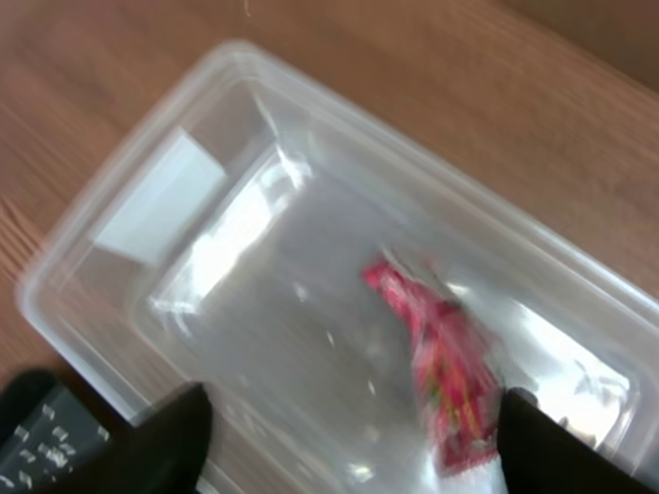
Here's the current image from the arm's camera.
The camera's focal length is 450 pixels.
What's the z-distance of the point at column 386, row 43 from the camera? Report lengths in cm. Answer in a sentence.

It's roughly 35.6 centimeters from the lens.

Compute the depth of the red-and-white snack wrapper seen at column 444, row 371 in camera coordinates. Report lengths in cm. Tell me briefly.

Depth: 23.9 centimeters.

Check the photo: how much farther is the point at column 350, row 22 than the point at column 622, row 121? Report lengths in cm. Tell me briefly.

Close to 5.9 centimeters.

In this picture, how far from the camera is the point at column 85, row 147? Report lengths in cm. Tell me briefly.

38.0 centimeters or so.

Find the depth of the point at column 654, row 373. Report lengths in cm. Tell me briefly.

About 26.7 centimeters.

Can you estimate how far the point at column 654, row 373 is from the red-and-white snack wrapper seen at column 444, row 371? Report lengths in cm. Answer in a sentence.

They're about 14.6 centimeters apart.

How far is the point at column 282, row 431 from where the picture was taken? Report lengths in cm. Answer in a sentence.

I'd say 29.7 centimeters.

